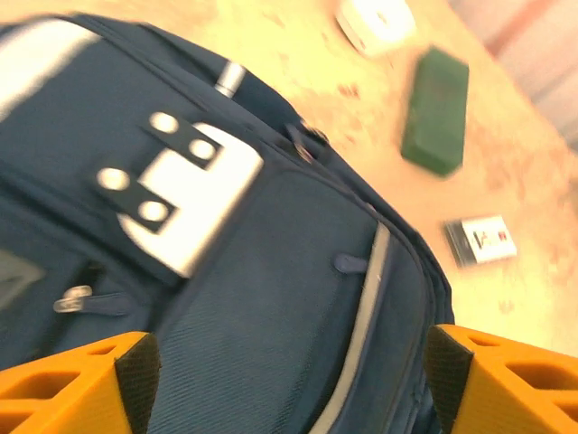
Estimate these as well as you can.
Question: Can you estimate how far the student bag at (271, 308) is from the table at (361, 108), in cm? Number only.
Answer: 29.7

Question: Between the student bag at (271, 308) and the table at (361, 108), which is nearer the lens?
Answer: student bag

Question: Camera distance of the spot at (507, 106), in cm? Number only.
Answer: 54.0

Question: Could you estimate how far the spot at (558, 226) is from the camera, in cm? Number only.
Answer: 46.6

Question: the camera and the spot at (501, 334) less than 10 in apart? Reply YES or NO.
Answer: NO

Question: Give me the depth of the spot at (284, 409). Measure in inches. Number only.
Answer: 8.7

